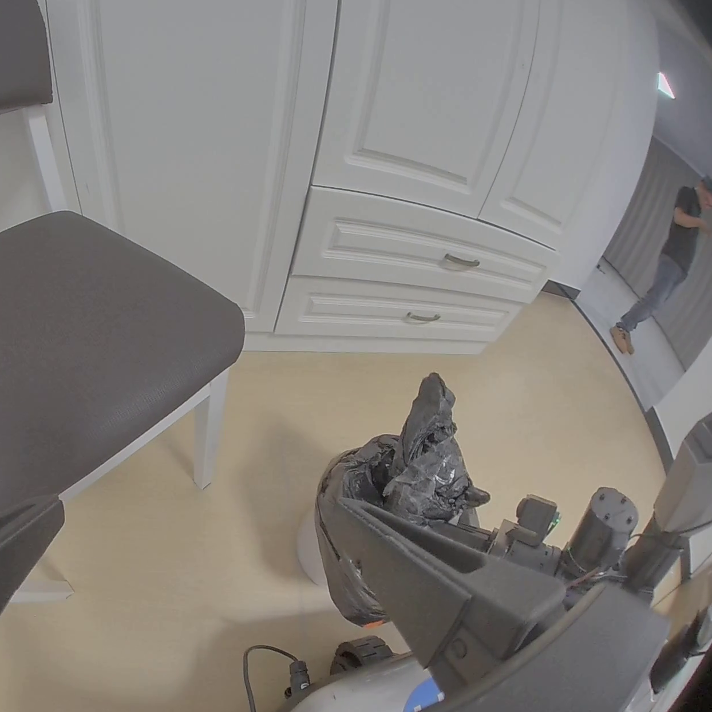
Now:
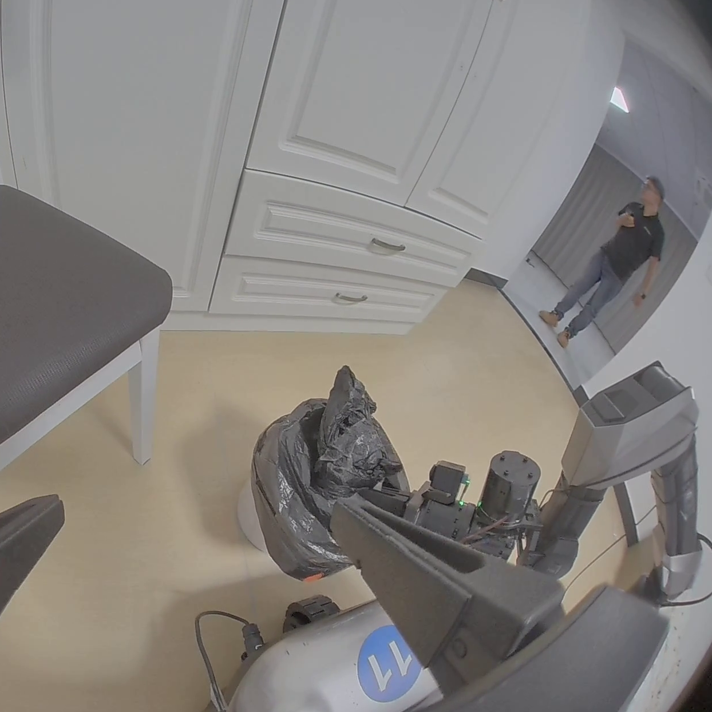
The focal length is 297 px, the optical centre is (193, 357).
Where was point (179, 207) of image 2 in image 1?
[244, 227]
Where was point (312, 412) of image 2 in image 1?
[381, 453]
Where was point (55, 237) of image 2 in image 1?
[122, 267]
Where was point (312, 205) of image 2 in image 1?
[382, 221]
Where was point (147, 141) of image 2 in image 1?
[210, 161]
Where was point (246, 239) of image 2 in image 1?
[314, 258]
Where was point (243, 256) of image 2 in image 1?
[310, 276]
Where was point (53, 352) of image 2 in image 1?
[123, 396]
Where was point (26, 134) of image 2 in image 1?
[87, 159]
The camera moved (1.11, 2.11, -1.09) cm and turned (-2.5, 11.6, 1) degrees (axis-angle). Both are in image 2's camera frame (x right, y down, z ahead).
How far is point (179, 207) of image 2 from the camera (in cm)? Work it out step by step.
In image 1: (244, 227)
Lens distortion: too large to triangulate
Depth by eye ≈ 51.9 cm
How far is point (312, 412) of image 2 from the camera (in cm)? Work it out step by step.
In image 1: (381, 453)
Lens distortion: too large to triangulate
Depth by eye ≈ 40.3 cm
